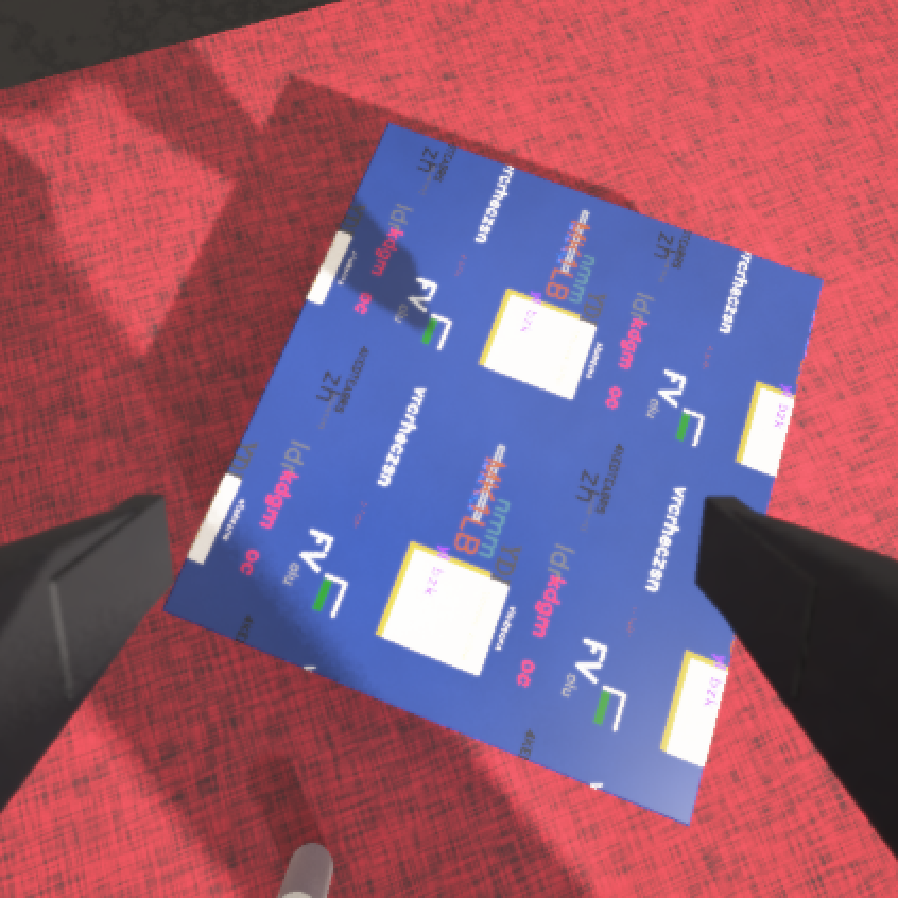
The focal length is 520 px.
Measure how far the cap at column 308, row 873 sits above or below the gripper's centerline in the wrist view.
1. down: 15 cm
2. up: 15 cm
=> 1. down: 15 cm
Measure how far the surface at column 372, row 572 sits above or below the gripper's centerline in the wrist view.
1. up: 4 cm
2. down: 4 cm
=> 2. down: 4 cm
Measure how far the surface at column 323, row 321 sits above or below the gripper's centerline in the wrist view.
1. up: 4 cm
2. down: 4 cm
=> 1. up: 4 cm
